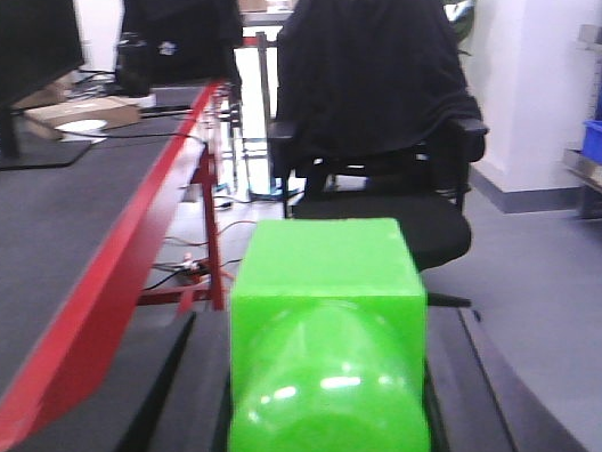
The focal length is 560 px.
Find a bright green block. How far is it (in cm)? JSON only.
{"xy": [326, 267], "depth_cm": 9.6}
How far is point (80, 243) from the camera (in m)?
0.797
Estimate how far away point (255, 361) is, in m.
0.083
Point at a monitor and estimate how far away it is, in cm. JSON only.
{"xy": [16, 27], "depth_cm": 104.9}
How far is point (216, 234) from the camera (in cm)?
180.2
